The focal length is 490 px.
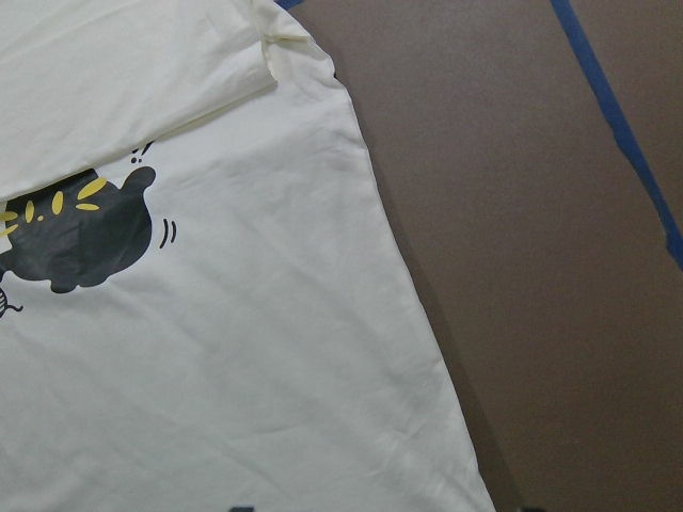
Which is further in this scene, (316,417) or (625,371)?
(316,417)

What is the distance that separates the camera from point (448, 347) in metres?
0.294

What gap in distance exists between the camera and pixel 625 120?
0.940 ft

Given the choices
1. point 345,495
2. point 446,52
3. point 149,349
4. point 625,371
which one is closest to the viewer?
point 625,371

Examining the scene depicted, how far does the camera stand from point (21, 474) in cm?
35.7

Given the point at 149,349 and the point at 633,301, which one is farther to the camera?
the point at 149,349

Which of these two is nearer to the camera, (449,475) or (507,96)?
(449,475)

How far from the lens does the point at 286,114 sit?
13.61 inches

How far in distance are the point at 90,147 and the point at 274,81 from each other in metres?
0.159

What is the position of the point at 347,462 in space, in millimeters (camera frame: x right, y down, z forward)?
(3, 126, 298)

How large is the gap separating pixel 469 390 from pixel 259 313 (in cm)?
14.1

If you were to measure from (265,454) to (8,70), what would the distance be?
39.3 centimetres

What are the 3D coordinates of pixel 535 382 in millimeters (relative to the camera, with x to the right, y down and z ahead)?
(109, 72, 278)

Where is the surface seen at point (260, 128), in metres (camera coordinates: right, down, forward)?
(-0.058, -0.089, 0.350)

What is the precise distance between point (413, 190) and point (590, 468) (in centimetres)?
18.6

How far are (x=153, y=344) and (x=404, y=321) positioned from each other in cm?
17.8

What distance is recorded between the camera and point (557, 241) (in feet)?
0.940

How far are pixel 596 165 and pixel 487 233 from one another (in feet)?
0.238

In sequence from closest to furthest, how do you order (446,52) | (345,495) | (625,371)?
(625,371) < (345,495) < (446,52)

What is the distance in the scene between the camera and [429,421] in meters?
0.287

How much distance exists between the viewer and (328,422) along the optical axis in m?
0.304

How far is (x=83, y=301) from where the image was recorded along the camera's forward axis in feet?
1.203

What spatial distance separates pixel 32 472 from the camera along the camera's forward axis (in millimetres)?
355
